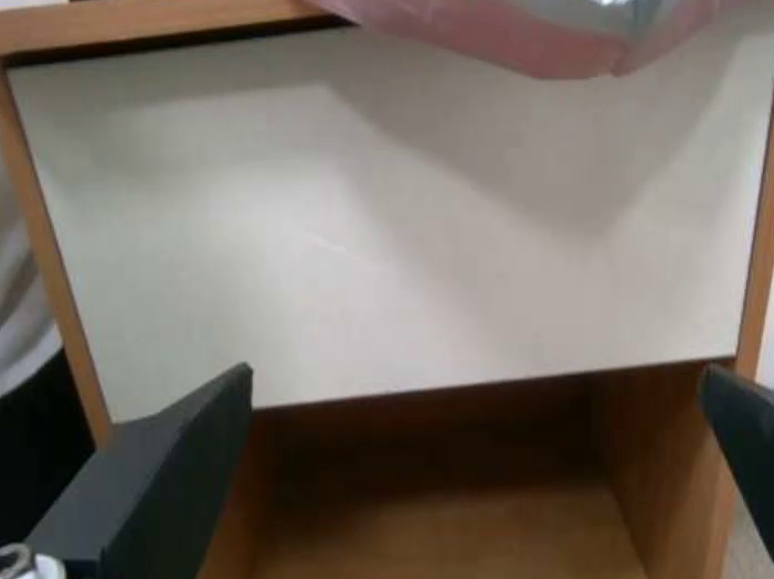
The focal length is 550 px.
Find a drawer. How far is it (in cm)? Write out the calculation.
Pixel: (353, 212)
Endpoints: (59, 246), (761, 166)
Apparent size = √((761 - 59)² + (246 - 166)²) = 707 px
Real size ≈ 35.0 cm
Depth = focal length × real size / apparent size = 550 × 35.0 / 707 = 27.2 cm
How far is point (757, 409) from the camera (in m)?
0.103
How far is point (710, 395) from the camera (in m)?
0.120
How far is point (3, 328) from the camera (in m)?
0.317
